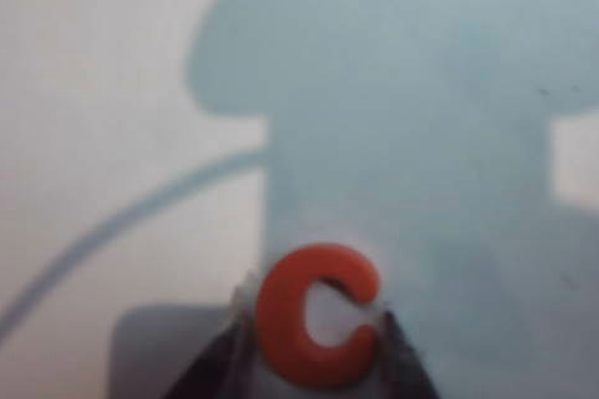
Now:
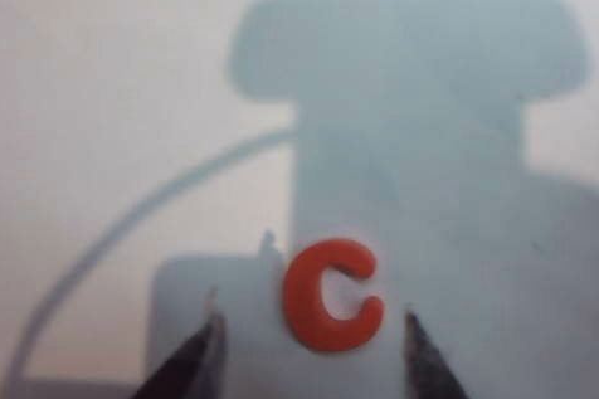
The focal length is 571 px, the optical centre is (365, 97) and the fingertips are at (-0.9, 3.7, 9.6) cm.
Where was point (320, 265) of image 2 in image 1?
[306, 278]
